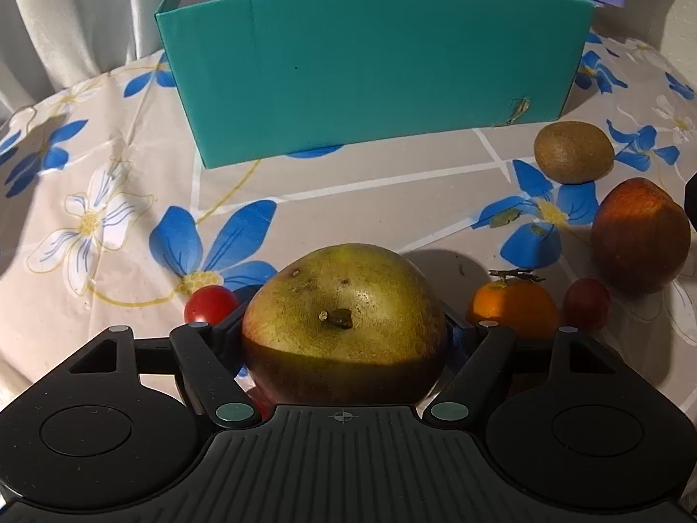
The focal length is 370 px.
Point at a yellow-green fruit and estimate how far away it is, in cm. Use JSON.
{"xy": [304, 355], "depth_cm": 9.5}
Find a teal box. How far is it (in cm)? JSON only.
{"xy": [296, 47], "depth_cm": 17.7}
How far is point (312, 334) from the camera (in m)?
0.098
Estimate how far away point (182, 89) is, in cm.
18.1
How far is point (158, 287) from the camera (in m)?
0.173
